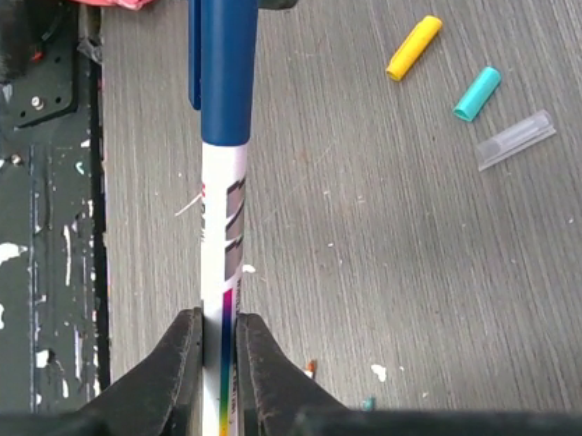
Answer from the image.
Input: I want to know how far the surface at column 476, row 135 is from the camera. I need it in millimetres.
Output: Approximately 339 millimetres
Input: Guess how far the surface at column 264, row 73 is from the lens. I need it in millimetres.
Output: Approximately 400 millimetres
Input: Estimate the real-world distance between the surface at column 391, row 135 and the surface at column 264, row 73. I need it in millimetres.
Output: Approximately 106 millimetres
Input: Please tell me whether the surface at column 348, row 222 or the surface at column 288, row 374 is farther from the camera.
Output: The surface at column 348, row 222
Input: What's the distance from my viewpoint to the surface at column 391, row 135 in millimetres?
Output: Approximately 356 millimetres
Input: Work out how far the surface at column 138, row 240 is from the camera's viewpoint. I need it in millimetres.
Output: Approximately 400 millimetres
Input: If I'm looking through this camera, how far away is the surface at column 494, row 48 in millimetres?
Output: Approximately 349 millimetres
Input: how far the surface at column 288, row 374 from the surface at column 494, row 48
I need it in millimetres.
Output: Approximately 308 millimetres
